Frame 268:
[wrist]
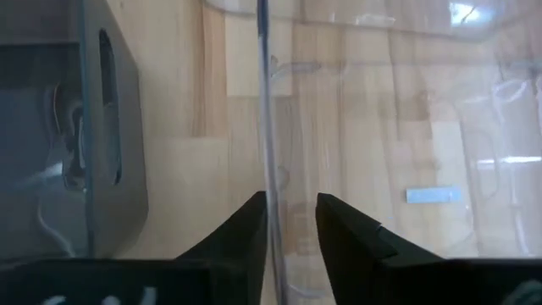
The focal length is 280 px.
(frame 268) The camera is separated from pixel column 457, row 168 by 18.9 centimeters.
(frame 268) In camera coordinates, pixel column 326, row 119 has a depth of 17.9 centimeters.
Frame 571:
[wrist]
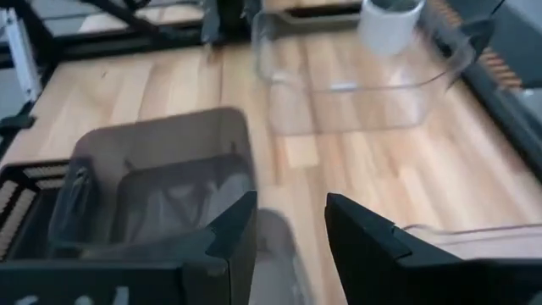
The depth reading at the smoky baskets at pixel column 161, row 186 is 36.4 centimeters.
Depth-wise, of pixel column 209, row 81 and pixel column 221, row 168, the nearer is pixel column 221, row 168.
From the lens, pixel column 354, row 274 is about 8.0 centimeters away.
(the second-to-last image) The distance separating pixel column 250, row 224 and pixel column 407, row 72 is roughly 17.3 centimeters.
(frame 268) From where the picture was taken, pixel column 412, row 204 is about 18.0 centimeters away.
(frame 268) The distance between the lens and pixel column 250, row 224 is 7.6 centimeters.
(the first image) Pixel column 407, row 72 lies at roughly 19.2 centimeters from the camera.
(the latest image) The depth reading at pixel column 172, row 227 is 33.0 centimeters.
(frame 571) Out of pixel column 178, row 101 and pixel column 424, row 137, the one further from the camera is pixel column 178, row 101.
